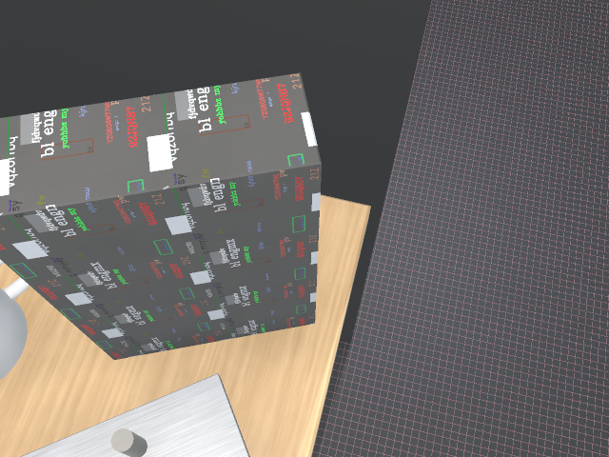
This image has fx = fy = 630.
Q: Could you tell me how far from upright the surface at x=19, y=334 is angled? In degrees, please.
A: About 1°.
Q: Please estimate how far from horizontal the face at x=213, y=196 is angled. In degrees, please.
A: About 90°.
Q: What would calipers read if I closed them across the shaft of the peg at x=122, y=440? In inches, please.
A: About 0.5 in.
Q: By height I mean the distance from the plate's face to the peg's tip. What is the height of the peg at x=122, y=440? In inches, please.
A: About 1.5 in.
